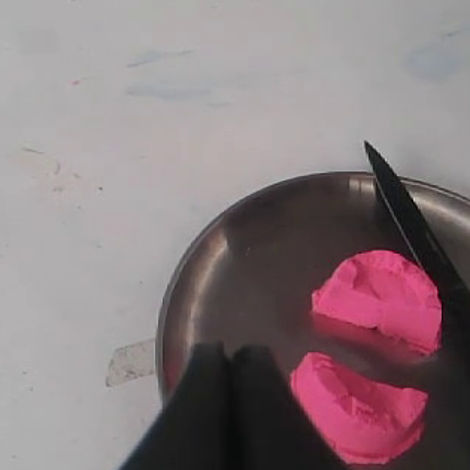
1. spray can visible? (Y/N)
N
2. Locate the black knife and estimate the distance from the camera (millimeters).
<463, 311>, 419 mm
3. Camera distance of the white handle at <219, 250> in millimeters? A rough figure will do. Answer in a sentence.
This photo doesn't show any white handle.
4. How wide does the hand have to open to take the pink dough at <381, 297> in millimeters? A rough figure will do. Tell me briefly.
65 mm
